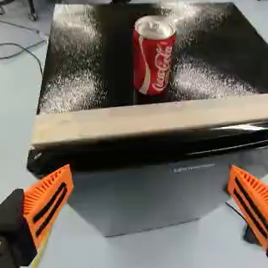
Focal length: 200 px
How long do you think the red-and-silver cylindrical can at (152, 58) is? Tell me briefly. Around 11.5 cm long.
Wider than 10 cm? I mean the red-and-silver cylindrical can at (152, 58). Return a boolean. False
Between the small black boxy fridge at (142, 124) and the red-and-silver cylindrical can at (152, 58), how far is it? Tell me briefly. Somewhere around 9.6 cm.
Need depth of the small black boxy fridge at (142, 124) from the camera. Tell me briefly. I'd estimate 29.9 cm.
